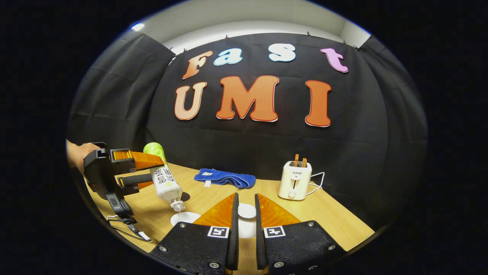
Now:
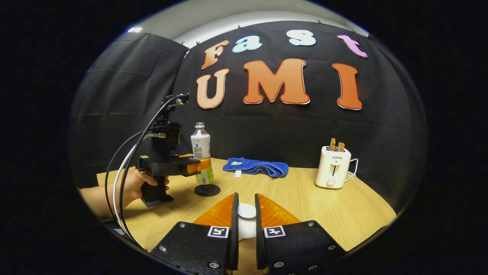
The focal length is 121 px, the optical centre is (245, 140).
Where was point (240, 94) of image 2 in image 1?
[214, 108]
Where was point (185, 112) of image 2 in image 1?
[163, 121]
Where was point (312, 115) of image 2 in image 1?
[278, 132]
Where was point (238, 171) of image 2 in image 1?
[208, 181]
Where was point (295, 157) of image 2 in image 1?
[261, 170]
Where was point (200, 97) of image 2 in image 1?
[177, 108]
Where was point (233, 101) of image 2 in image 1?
[207, 115]
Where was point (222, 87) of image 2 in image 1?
[199, 100]
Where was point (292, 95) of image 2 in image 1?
[261, 112]
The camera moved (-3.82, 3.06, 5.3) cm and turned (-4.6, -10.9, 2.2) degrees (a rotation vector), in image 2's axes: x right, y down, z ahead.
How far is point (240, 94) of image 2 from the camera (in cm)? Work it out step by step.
Match in image 1: (214, 108)
Lens distortion: too large to triangulate
Depth ≈ 64.5 cm
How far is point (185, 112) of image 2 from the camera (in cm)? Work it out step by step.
Match in image 1: (163, 121)
Lens distortion: too large to triangulate
Depth ≈ 87.1 cm
